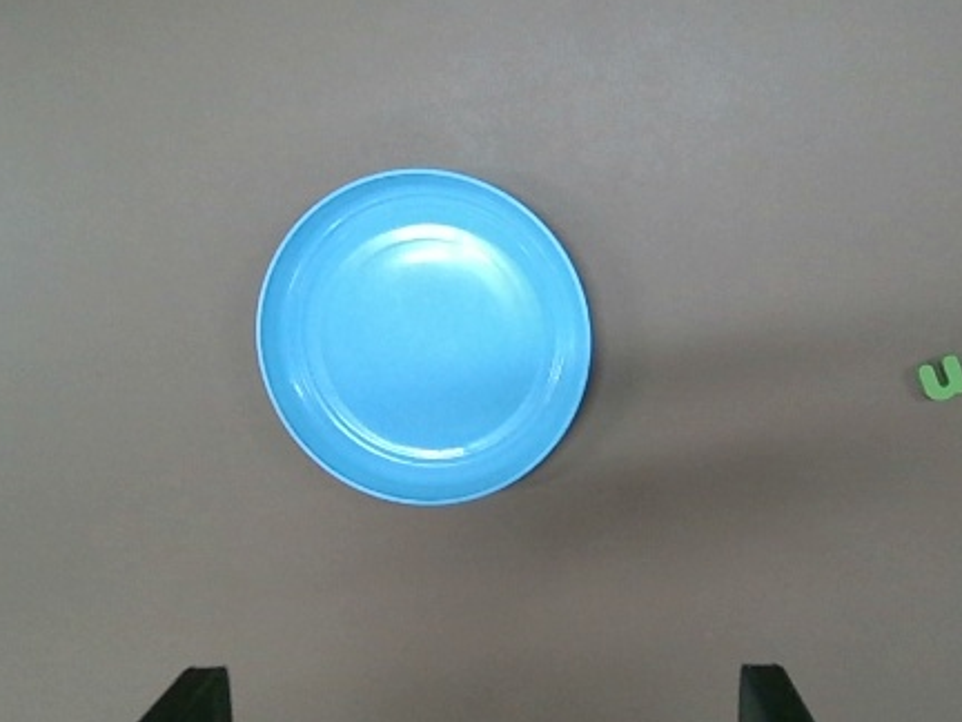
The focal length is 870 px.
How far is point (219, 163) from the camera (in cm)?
52.2
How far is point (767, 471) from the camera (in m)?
0.524
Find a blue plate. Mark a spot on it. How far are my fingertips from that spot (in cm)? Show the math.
Where the fingertips would meet: at (487, 683), depth ≈ 16.4 cm
Blue plate: at (424, 313), depth ≈ 52.2 cm
Forward = object depth − fingertip depth = 52.2 − 16.4 = 35.8 cm
Right of the fingertips ≈ -6.0 cm
Down from the fingertips ≈ -8.9 cm
Total distance = √(forward² + right² + down²) = √(35.8² + (-6.0)² + (-8.9)²) = 37.4 cm
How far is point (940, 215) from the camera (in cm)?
48.9
